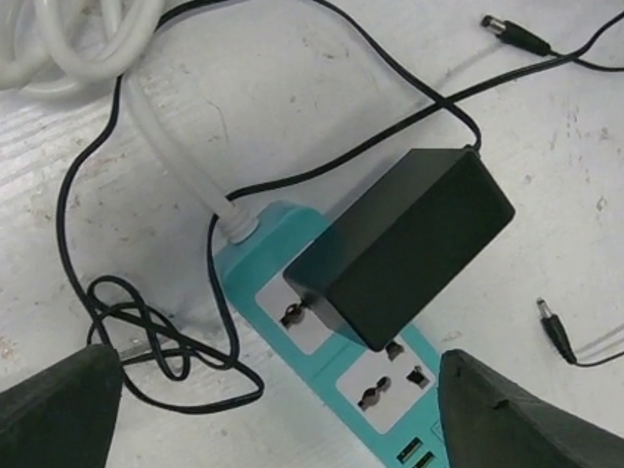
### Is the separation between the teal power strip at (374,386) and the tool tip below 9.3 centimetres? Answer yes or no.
no

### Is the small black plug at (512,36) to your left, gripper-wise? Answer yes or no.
no

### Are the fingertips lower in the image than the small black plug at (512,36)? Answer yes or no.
yes

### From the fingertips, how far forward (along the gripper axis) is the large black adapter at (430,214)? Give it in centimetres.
7.0

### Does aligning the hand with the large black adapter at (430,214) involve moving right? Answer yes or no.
yes

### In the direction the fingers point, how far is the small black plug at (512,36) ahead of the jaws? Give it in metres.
0.185

